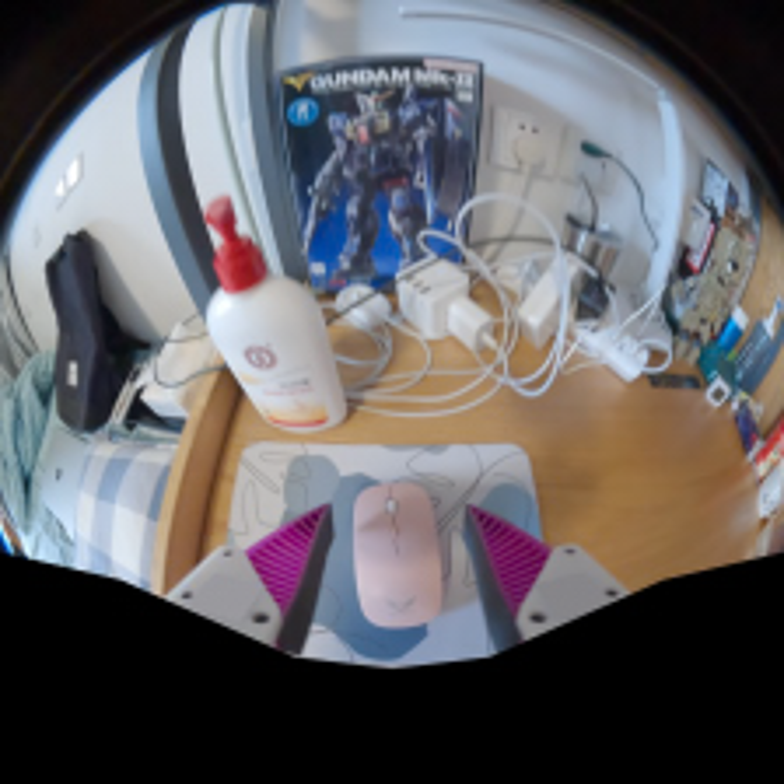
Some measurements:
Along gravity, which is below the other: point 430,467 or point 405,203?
Point 430,467.
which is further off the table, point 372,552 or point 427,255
Point 427,255.
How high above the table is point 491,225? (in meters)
0.077 m.
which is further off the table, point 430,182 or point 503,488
Point 430,182.
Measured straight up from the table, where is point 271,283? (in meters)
0.155 m.
